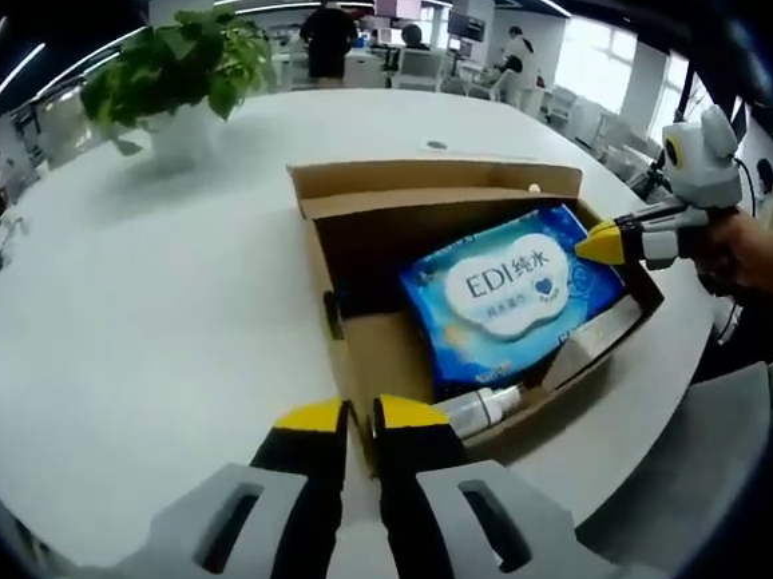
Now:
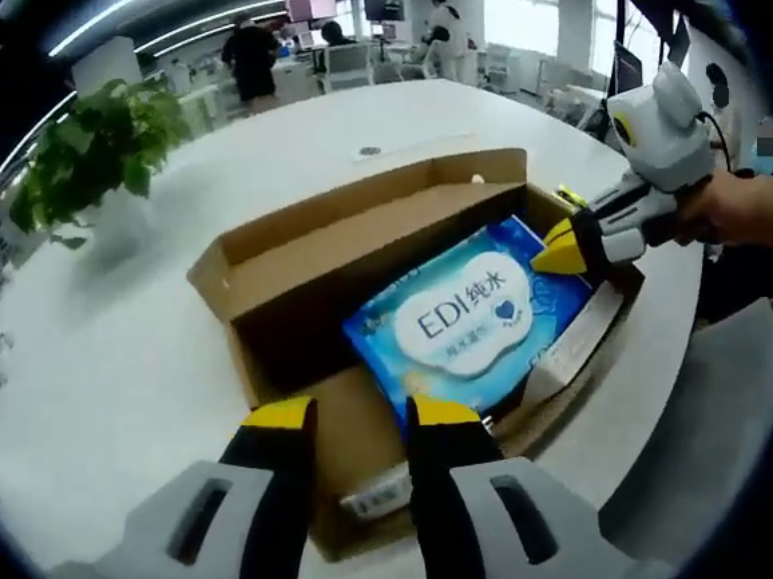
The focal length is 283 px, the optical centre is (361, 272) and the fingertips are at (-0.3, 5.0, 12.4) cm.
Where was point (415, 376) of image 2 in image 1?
[455, 329]
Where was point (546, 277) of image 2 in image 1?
[585, 264]
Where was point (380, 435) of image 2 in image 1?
[415, 375]
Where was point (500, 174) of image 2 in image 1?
[555, 187]
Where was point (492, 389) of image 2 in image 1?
[522, 355]
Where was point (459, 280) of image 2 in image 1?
[507, 252]
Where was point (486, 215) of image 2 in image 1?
[540, 202]
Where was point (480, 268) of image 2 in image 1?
[527, 245]
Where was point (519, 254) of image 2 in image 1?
[564, 240]
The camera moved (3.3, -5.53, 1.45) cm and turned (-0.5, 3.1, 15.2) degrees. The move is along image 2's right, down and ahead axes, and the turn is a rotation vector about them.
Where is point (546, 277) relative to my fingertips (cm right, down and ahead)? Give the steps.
In image 1: (585, 264)
Lens distortion: too large to triangulate
Estimated depth ≈ 19.2 cm
Right of the camera ≈ 14.8 cm
Down from the camera ≈ 0.4 cm
From the fingertips = (right, down, depth) - fingertips = (14.8, 0.4, 19.2) - (-0.3, 5.0, 12.4) = (15.1, -4.6, 6.8) cm
Is that point where the fingertips would close? no
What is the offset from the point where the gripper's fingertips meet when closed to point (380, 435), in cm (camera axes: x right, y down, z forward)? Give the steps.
In image 1: (415, 375)
Lens distortion: too large to triangulate
Estimated depth ≈ 18.4 cm
Right of the camera ≈ 1.4 cm
Down from the camera ≈ 12.0 cm
From the fingertips = (right, down, depth) - fingertips = (1.4, 12.0, 18.4) - (-0.3, 5.0, 12.4) = (1.7, 7.0, 6.0) cm
Is that point where the fingertips would close? no
